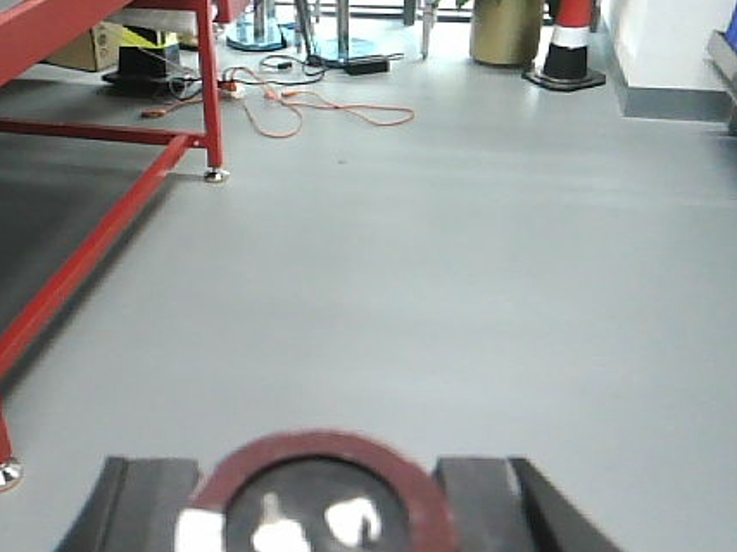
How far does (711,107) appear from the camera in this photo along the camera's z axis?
296.8cm

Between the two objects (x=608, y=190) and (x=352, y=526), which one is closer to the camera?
(x=352, y=526)

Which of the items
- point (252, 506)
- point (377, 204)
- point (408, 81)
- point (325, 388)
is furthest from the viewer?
point (408, 81)

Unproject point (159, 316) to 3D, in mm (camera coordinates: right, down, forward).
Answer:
(-492, 96, 1994)

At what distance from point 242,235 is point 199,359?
559 mm

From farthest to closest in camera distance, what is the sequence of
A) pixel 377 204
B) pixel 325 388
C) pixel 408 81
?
pixel 408 81 > pixel 377 204 > pixel 325 388

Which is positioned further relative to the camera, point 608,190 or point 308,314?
point 608,190

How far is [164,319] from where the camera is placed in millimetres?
1980

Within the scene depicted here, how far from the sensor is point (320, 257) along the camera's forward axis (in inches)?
87.76

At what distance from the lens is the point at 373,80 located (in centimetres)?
337.8

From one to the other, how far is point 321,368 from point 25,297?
2.564ft

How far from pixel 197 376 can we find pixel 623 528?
88.5 cm

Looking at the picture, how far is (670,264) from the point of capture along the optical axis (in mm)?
2216

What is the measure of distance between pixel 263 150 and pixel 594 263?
115.5cm

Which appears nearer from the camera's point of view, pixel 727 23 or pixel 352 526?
pixel 352 526

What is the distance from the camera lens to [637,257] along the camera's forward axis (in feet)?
7.369

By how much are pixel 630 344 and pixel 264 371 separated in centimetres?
80.9

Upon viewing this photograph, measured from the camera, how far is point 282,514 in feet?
0.304

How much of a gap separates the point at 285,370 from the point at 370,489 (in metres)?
1.756

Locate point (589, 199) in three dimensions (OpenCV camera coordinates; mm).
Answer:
(636, -221, 2523)

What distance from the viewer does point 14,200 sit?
2.481 metres

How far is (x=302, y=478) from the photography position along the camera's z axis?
96 millimetres

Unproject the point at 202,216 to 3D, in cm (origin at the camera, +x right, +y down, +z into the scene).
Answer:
(-47.1, -17.0, 241.6)
